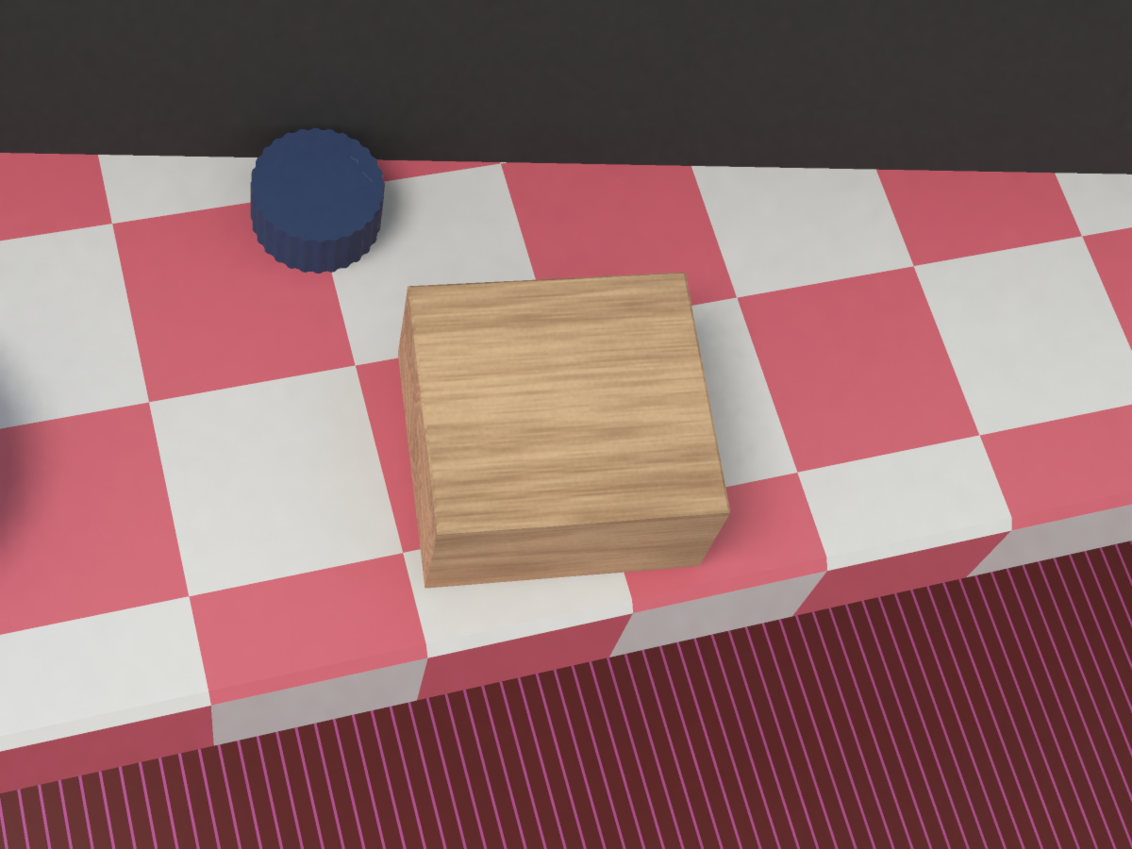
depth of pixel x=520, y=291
Approximately 13.3 inches.
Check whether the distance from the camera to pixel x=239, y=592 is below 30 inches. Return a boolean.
true
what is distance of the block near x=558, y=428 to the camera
Roughly 12.9 inches from the viewpoint.
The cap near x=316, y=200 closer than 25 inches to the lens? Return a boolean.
true
